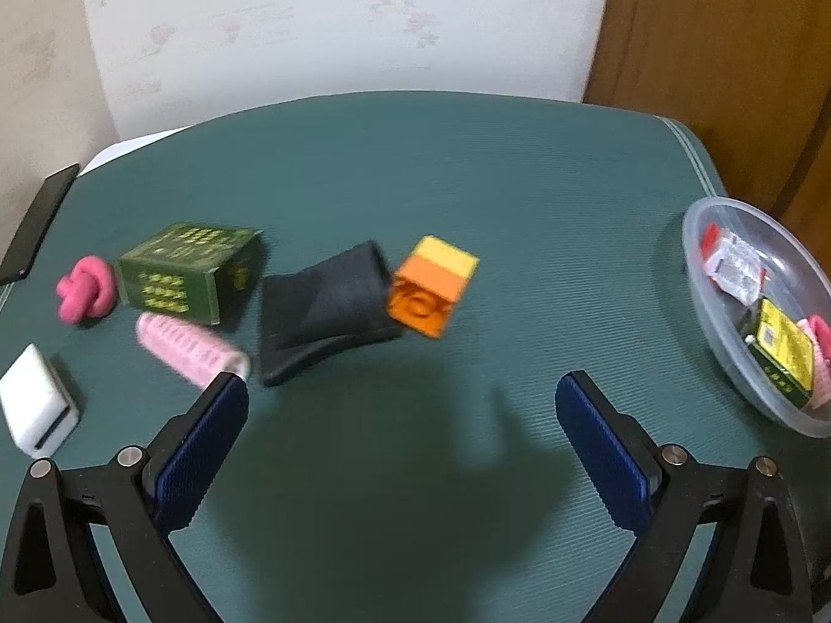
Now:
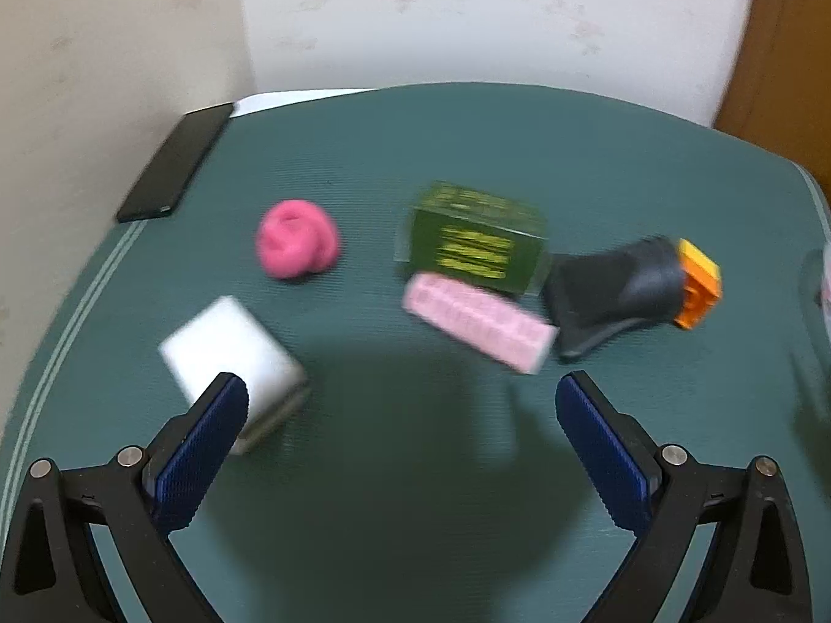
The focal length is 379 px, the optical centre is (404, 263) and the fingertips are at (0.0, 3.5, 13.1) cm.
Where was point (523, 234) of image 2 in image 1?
[191, 271]
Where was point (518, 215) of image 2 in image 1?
[209, 249]
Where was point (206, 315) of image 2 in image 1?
[18, 361]
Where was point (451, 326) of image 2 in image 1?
[165, 357]
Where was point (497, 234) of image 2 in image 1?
[171, 273]
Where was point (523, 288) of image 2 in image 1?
[209, 318]
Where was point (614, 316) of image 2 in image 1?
[307, 337]
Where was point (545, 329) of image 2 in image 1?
[222, 356]
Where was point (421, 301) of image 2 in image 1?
[144, 336]
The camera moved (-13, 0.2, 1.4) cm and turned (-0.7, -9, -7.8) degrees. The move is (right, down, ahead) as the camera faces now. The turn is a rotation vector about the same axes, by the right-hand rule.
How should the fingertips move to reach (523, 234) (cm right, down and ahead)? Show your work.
Same point in image 1: (191, 271)
Lens distortion: too large to triangulate
Depth ≈ 16.1 cm
Right of the camera ≈ 5.3 cm
Down from the camera ≈ -1.3 cm
Offset = (right, down, depth) - fingertips = (5.3, -1.3, 16.1) - (0.0, 3.5, 13.1) = (5.3, -4.8, 3.0) cm
Between the fingers? no
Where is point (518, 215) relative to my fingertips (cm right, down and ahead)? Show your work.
Same point in image 1: (209, 249)
Lens distortion: too large to triangulate
Depth ≈ 18.0 cm
Right of the camera ≈ 5.6 cm
Down from the camera ≈ -2.3 cm
Offset = (right, down, depth) - fingertips = (5.6, -2.3, 18.0) - (0.0, 3.5, 13.1) = (5.6, -5.8, 4.9) cm
Between the fingers? no
